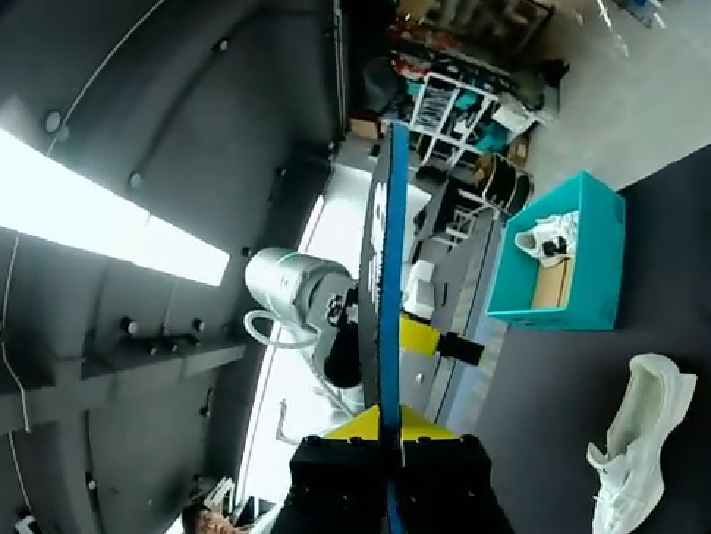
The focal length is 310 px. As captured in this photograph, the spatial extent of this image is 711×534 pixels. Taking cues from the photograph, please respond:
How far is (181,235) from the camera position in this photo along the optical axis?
174.8 centimetres

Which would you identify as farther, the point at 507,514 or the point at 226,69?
the point at 226,69

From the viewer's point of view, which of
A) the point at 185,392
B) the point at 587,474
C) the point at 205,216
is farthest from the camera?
the point at 185,392

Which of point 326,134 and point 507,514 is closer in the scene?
point 507,514

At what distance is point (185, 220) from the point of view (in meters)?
3.097

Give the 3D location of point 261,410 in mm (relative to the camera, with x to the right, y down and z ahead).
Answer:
(-1683, 2408, 4742)

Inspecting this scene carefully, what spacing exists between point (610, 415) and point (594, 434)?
0.166 feet

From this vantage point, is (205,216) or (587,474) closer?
(587,474)

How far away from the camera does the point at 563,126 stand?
223.2 centimetres

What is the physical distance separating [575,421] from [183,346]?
3.855m

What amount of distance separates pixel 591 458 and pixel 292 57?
4.355 metres

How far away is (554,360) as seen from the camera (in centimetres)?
58.7

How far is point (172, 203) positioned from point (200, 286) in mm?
1420

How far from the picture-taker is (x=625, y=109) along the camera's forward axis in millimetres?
1291

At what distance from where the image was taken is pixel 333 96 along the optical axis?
13.875 feet

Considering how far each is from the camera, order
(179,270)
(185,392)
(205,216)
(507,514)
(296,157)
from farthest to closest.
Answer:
(296,157)
(185,392)
(205,216)
(179,270)
(507,514)

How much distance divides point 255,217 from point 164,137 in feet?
8.916

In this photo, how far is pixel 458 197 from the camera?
3577mm

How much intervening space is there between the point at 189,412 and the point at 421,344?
5.241 metres

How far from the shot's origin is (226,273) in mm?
4495

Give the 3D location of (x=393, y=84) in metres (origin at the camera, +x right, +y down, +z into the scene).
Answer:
(0.362, -2.057, 3.005)

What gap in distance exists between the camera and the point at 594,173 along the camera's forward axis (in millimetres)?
1637

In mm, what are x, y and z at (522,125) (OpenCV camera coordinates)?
(1840, -1677, 2885)
